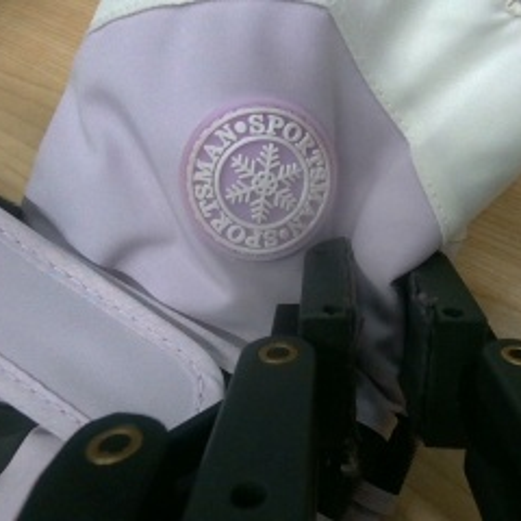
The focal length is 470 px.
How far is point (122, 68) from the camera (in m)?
0.090
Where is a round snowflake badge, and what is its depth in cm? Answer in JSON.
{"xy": [259, 181], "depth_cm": 8.9}
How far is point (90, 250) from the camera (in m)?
0.093
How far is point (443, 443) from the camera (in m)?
0.082
